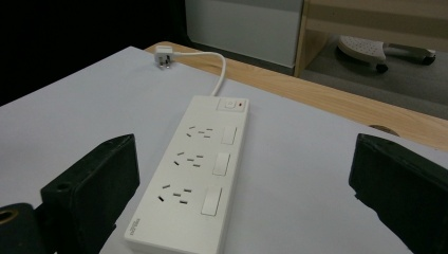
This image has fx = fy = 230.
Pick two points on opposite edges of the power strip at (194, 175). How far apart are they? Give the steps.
True size ~ 8.5 cm
Edges: (157, 168), (234, 183)
Size in pixels = sqrt((234 - 157)**2 + (183 - 168)**2) = 78 px
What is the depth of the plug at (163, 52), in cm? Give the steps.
True size ~ 4.3 cm
Edges: (162, 66), (165, 45)
Size in pixels = sqrt((165 - 162)**2 + (66 - 45)**2) = 21 px
Distance = focal length * true size / size in pixels = 230 * 4.3 / 21 = 47.1 cm
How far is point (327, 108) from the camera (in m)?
0.370
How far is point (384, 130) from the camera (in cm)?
32.5
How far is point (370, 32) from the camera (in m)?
1.144
